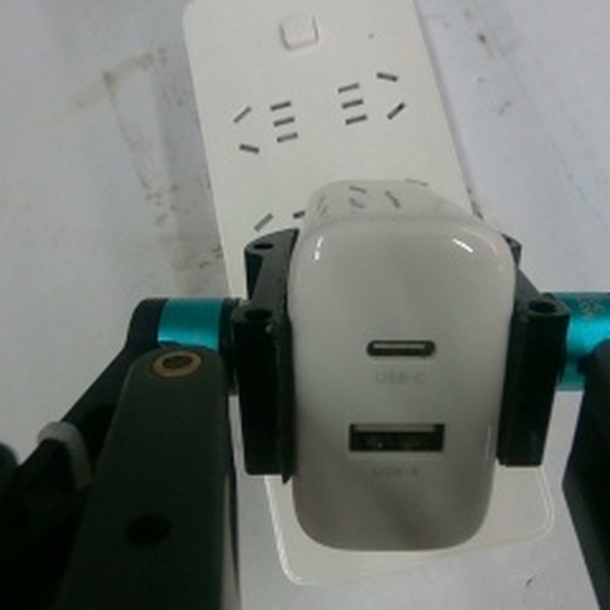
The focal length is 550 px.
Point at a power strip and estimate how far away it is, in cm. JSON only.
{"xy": [316, 87], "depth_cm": 19.8}
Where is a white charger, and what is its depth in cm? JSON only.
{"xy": [402, 280], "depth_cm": 8.4}
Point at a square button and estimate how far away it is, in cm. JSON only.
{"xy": [298, 26], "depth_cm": 20.2}
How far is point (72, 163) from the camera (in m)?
0.238
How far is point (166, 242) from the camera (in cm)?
22.7
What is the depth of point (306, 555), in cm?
17.1
